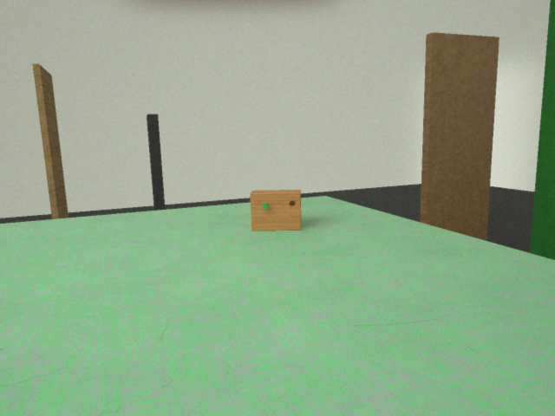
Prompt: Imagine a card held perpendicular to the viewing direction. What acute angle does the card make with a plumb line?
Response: 10 degrees.

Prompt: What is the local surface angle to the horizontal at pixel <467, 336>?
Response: 0 degrees.

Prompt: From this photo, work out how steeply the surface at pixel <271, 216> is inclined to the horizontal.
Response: 90 degrees.

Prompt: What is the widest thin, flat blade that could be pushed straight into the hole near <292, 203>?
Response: 8 millimeters.

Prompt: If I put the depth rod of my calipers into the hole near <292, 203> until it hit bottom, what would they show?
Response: 6 millimeters.

